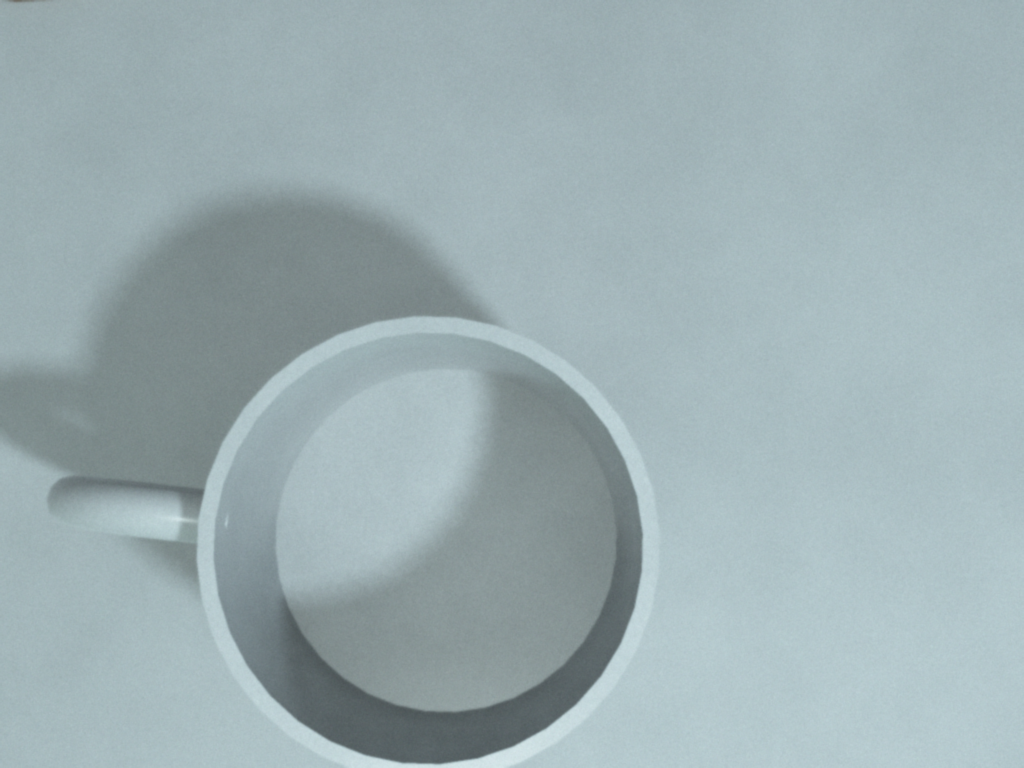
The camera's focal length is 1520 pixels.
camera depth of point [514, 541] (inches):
13.5
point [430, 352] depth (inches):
12.2
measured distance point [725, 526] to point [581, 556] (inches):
1.3
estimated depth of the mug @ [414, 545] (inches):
13.5
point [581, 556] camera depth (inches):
13.5
